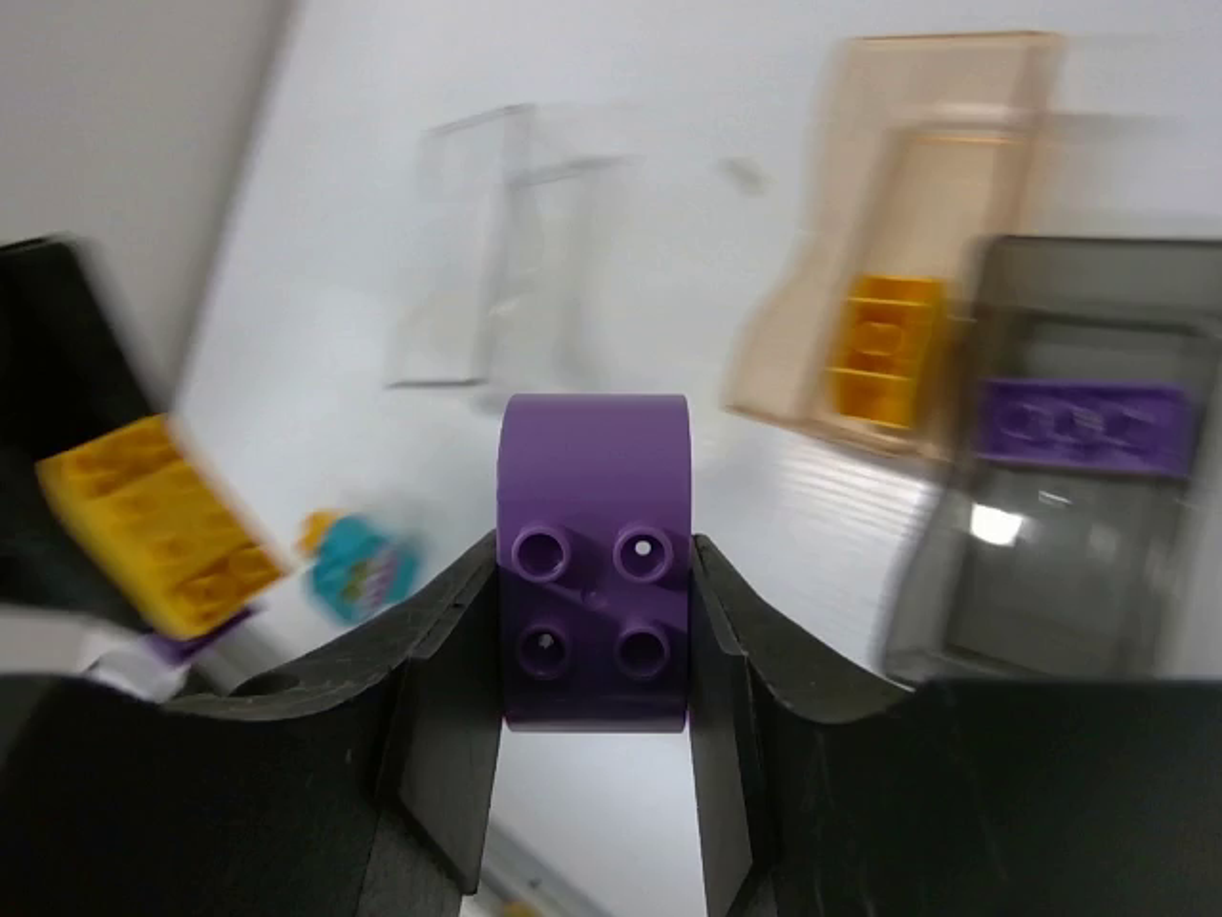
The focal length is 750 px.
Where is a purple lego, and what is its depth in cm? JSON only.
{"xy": [592, 467], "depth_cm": 12.1}
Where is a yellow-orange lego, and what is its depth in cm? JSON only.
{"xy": [125, 491], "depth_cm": 20.7}
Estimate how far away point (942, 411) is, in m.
0.306
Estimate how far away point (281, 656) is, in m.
0.567
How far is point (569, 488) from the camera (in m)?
0.121
